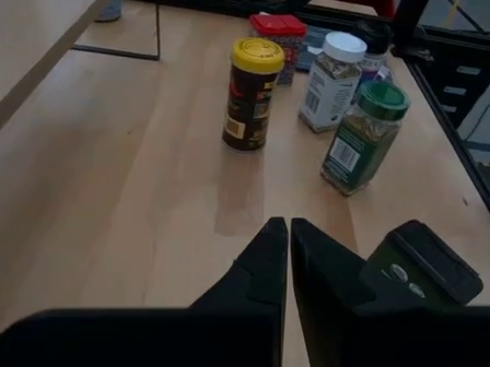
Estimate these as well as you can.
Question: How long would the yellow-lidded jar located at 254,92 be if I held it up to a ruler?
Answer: 4.5 in

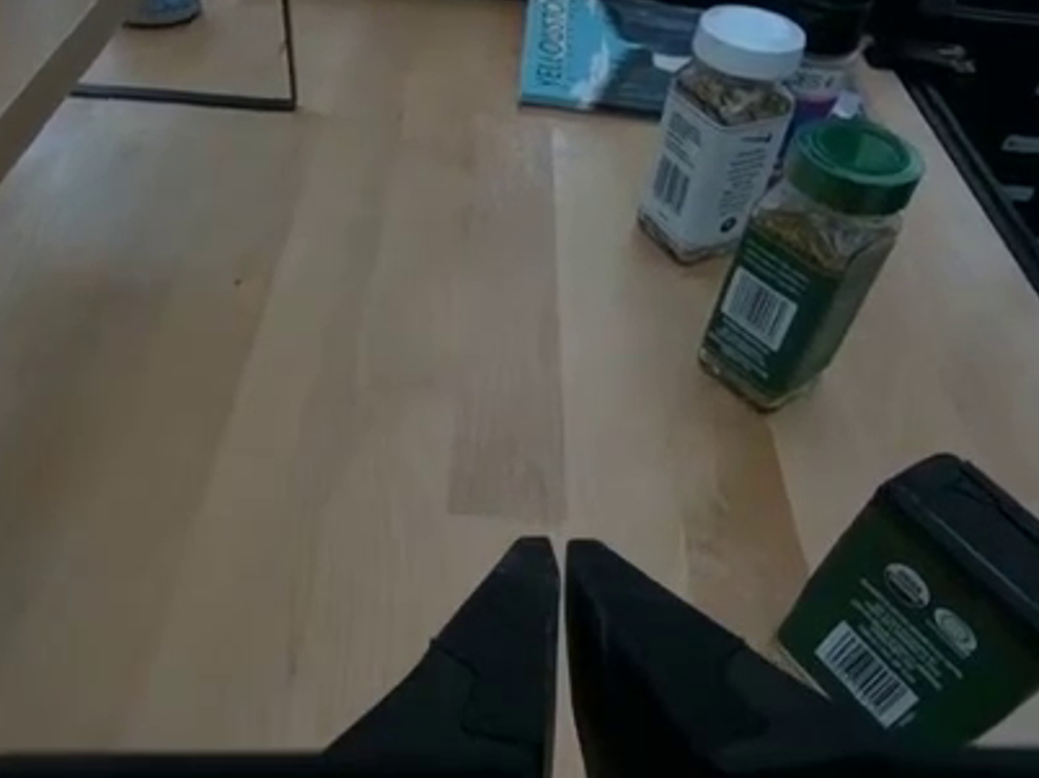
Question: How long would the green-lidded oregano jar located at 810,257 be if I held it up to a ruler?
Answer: 4.4 in

